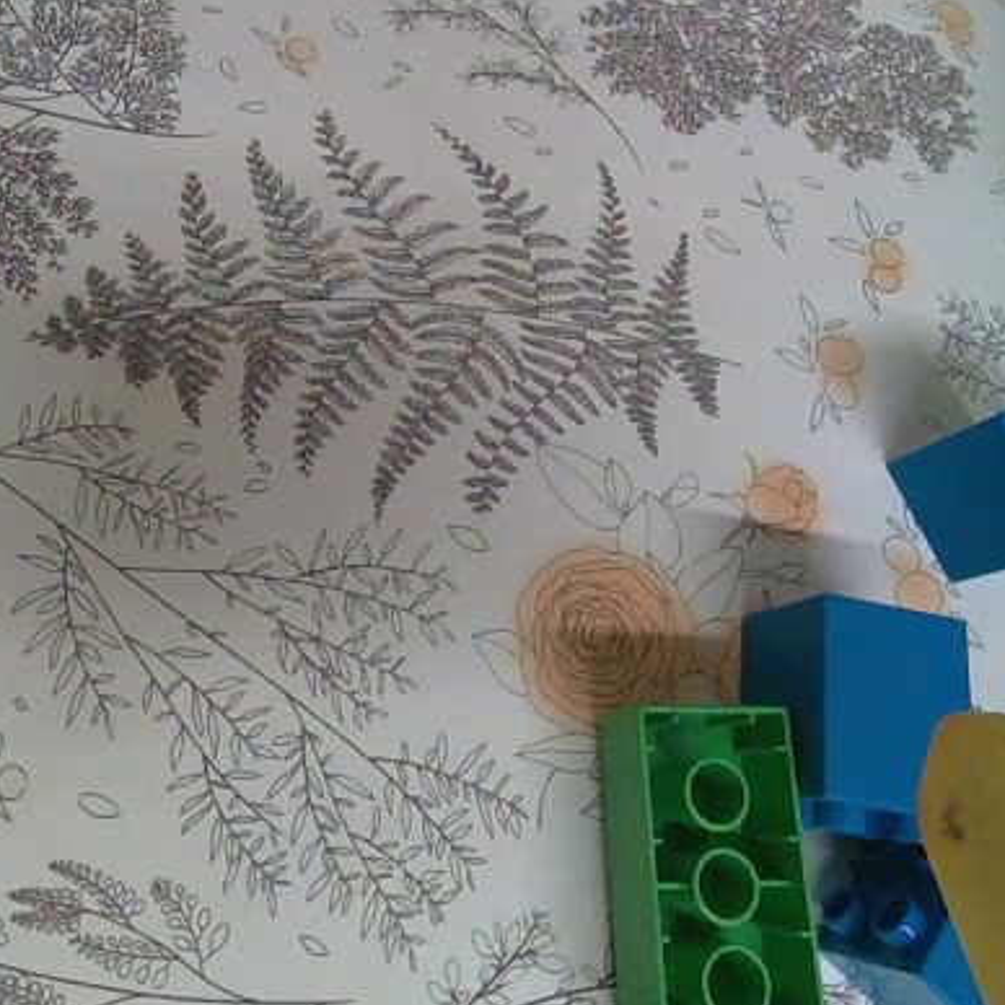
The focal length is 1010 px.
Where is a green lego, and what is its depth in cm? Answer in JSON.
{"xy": [713, 928], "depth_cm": 18.6}
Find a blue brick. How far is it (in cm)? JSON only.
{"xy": [887, 928], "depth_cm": 18.5}
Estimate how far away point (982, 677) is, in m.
0.232
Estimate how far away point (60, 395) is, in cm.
21.3
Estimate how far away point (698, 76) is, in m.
0.278
